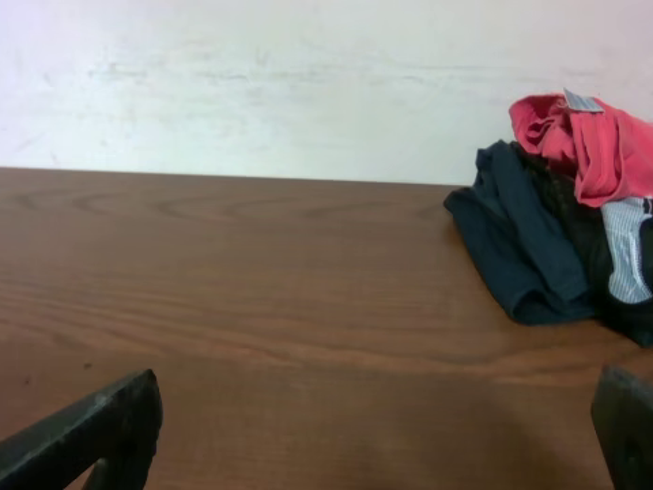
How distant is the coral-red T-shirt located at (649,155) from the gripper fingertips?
Around 399mm to the coral-red T-shirt located at (649,155).
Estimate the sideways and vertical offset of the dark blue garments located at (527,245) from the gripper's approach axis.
You'd move 133mm to the right and 91mm down.
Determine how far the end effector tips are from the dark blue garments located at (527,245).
My estimate: 322mm.
